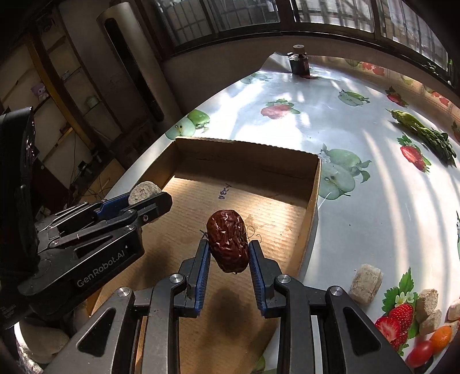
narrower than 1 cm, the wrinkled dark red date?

no

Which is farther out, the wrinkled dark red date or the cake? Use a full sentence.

As for the wrinkled dark red date and the cake, the farther away is the cake.

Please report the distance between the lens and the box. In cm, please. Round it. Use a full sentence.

Seen from the camera, the box lies at a depth of 20 cm.

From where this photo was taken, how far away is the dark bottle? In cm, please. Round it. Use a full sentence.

The camera depth at the dark bottle is 35 cm.

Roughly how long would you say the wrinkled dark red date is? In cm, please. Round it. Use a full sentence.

In the real world, the longest dimension of the wrinkled dark red date is about 4 cm.

